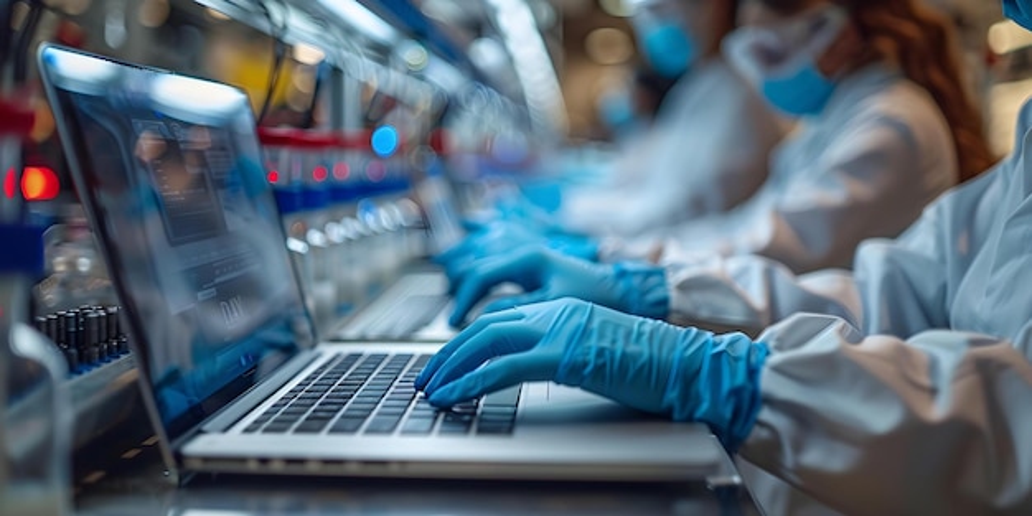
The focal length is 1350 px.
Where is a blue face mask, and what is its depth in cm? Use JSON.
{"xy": [798, 91], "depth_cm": 161.7}
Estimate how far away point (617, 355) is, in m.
0.779
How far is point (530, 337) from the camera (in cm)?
79.1
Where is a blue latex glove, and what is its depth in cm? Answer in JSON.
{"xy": [607, 365], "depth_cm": 77.4}
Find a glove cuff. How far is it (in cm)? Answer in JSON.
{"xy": [722, 388], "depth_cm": 79.4}
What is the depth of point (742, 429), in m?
0.798
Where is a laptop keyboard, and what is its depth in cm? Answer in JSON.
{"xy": [379, 403], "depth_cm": 79.0}
